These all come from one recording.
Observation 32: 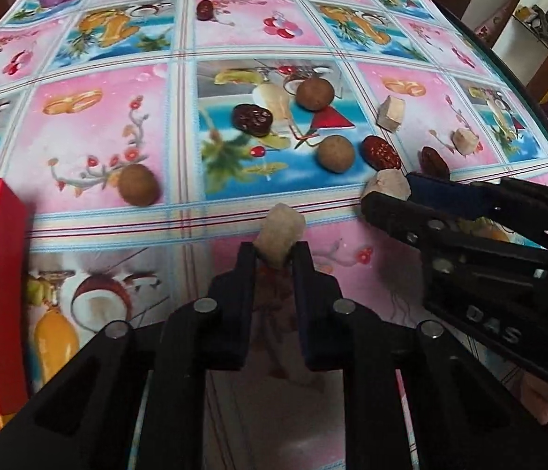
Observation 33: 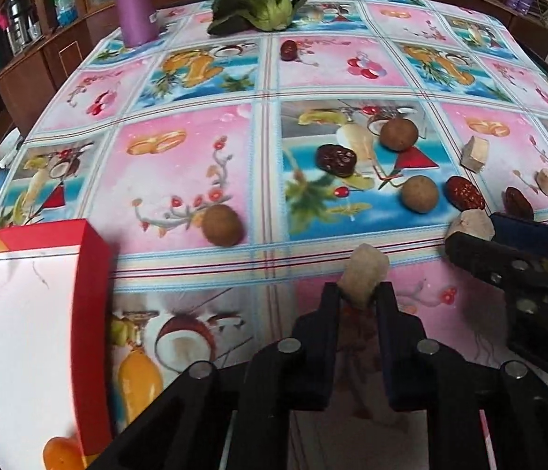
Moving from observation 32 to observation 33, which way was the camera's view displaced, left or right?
left

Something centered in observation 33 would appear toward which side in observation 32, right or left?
left

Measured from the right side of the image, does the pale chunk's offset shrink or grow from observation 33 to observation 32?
grow

